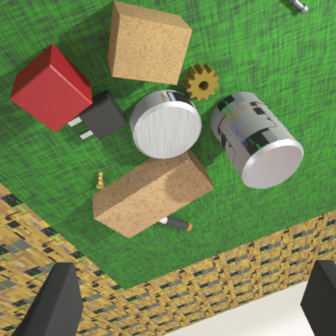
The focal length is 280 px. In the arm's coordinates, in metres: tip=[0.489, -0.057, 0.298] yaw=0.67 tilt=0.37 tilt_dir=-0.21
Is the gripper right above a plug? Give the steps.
Plug: pixel (101, 116)
Where the gripper would land: (120, 53)
Gap right in the image ≈ -0.027 m
Gap up in the image ≈ -0.076 m
Image right, in the arm's axes = (cos(yaw), sin(yaw)) = (cos(0.67), sin(0.67)) = (0.784, 0.621)
Image up, in the arm's axes = (-sin(yaw), cos(yaw)) = (-0.621, 0.784)
Move = gap right × image right + gap up × image up = -0.027 × (0.784, 0.621) + (-0.076) × (-0.621, 0.784) = (0.026, -0.076) m
Goal = tip + move = (0.489, -0.057) + (0.026, -0.076) = (0.515, -0.133) m
Distance to move = √(0.026² + (-0.076)²) = 0.080 m
Lined up (within 0.02 m)? 0.080 ≥ 0.02, so no
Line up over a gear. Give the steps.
Gear: pixel (198, 77)
Where the gripper would land: (120, 53)
Gap right in the image ≈ 0.085 m
Gap up in the image ≈ -0.044 m
Image right, in the arm's axes = (cos(yaw), sin(yaw)) = (cos(0.67), sin(0.67)) = (0.784, 0.621)
Image up, in the arm's axes = (-sin(yaw), cos(yaw)) = (-0.621, 0.784)
Move = gap right × image right + gap up × image up = 0.085 × (0.784, 0.621) + (-0.044) × (-0.621, 0.784) = (0.094, 0.018) m
Goal = tip + move = (0.489, -0.057) + (0.094, 0.018) = (0.583, -0.039) m
Distance to move = √(0.094² + 0.018²) = 0.096 m
Lined up before moving (within 0.02 m)? 0.096 ≥ 0.02, so no
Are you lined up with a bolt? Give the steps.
Bolt: pixel (100, 180)
Where the gripper would land: (120, 53)
Gap right in the image ≈ -0.045 m
Gap up in the image ≈ -0.191 m
Image right, in the arm's axes = (cos(yaw), sin(yaw)) = (cos(0.67), sin(0.67)) = (0.784, 0.621)
Image up, in the arm's axes = (-sin(yaw), cos(yaw)) = (-0.621, 0.784)
Move = gap right × image right + gap up × image up = -0.045 × (0.784, 0.621) + (-0.191) × (-0.621, 0.784) = (0.083, -0.178) m
Goal = tip + move = (0.489, -0.057) + (0.083, -0.178) = (0.572, -0.235) m
Distance to move = √(0.083² + (-0.178)²) = 0.196 m
Lined up (within 0.02 m)? 0.196 ≥ 0.02, so no
